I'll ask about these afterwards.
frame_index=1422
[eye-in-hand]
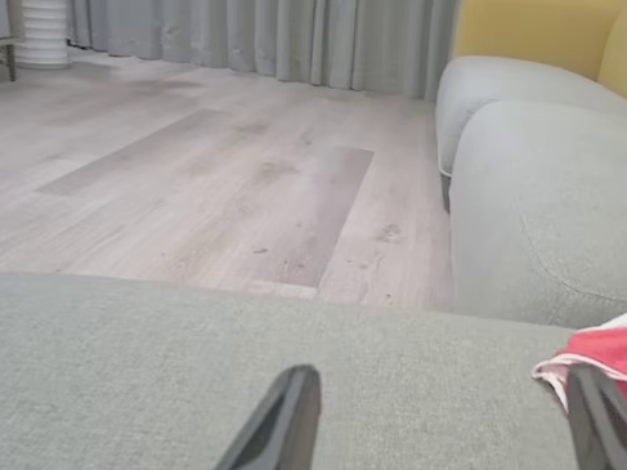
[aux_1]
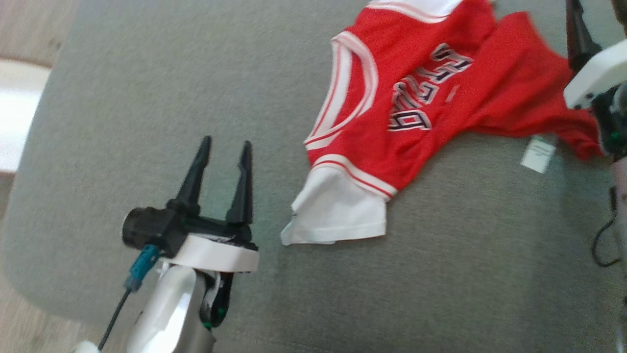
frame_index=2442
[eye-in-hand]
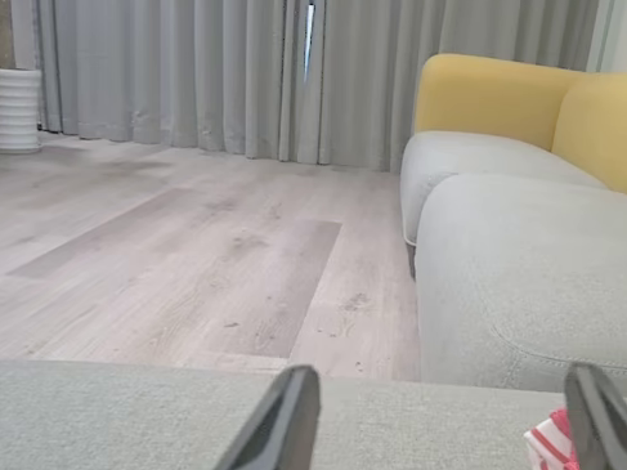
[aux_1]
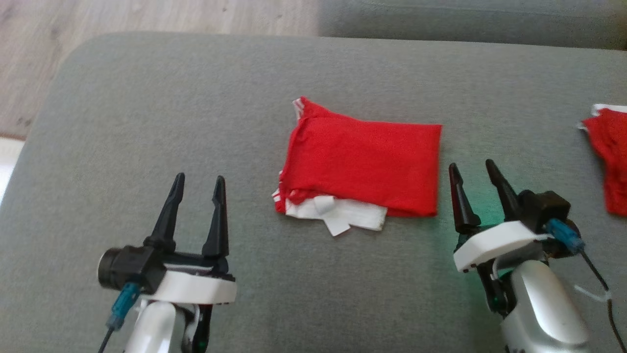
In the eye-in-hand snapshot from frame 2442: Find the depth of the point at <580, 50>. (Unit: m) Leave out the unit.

3.46

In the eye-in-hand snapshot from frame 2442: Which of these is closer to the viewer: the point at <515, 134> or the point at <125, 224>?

point at <125, 224>

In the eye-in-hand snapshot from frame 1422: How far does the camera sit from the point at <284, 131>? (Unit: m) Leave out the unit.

2.50

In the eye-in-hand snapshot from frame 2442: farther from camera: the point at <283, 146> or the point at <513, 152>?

point at <283, 146>

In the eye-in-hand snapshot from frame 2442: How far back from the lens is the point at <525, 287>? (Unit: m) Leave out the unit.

0.71

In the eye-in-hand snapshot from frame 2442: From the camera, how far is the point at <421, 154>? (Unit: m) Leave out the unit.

2.10

